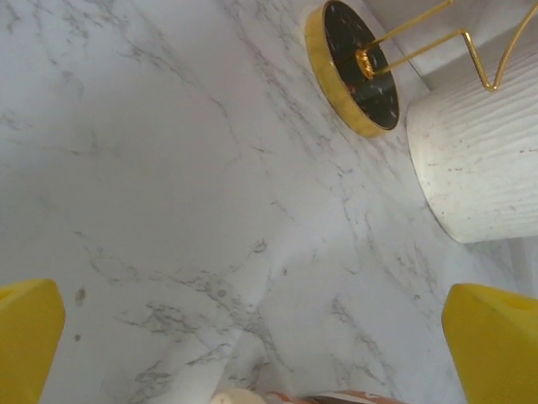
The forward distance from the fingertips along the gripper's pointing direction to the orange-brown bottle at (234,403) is 3 cm.
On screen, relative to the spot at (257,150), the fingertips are lower.
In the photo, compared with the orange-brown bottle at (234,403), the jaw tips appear higher.
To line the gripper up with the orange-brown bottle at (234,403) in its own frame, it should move 1 cm to the left and 10 cm down.
